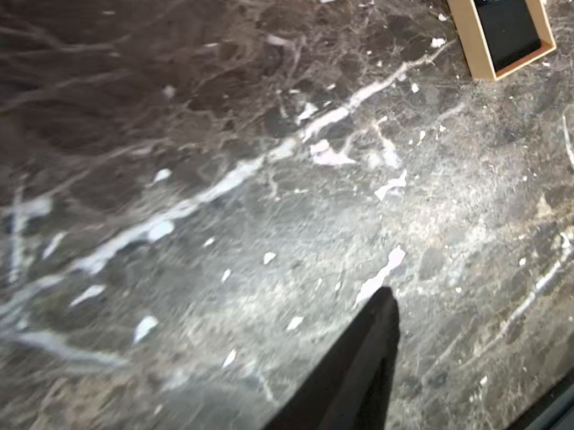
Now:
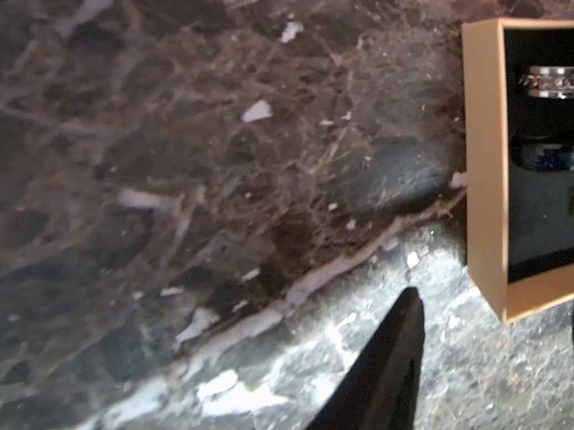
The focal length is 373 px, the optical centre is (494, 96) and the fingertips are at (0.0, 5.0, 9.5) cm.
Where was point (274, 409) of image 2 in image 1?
[349, 166]
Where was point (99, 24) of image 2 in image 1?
out of view
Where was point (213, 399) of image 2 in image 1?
[318, 155]
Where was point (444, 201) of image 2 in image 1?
[429, 54]
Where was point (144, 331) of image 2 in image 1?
[282, 111]
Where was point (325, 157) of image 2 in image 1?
[363, 24]
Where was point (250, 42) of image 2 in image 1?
out of view
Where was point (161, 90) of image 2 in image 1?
out of view
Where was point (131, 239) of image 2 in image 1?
[274, 61]
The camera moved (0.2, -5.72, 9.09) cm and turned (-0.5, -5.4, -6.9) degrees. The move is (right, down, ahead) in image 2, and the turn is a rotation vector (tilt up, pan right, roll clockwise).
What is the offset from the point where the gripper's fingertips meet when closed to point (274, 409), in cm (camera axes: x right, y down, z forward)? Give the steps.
Same point in image 1: (349, 166)
Lens distortion: small
Without the rotation = (349, 166) rotated by (0.5, 5.4, 6.9) degrees = (381, 145)
Shift in y = 145 - 409 = -264 px
Pixels from centre = 145 - 96 = 49 px
Depth = (focal length × move down - pixels from centre × move ahead) / shift = (373 × (-5.72) - 49 × 9.09) / (-264) = (-2133.56 - 445.41) / (-264) = -2578.97 / (-264) = 9.8 cm
Right of the camera ≈ -5.8 cm
Down from the camera ≈ 7.7 cm
Offset = (right, down, depth) - fingertips = (-5.8, 7.7, 9.8) - (0.0, 5.0, 9.5) = (-5.8, 2.7, 0.3) cm
Is that point where the fingertips would close? no
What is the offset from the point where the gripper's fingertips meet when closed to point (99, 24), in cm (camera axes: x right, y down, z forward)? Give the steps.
Same point in image 1: out of view, so can't triangulate
Estimated depth ≈ 7.7 cm
Right of the camera = (x - centre x) × depth / focal length = (99 - 494) × 7.7 / 373 = -8.2 cm
Down from the camera = (y - centre y) × depth / focal length = (24 - 96) × 7.7 / 373 = -1.5 cm
Offset = (right, down, depth) - fingertips = (-8.2, -1.5, 7.7) - (0.0, 5.0, 9.5) = (-8.2, -6.5, -1.8) cm
Is that point where the fingertips would close? no
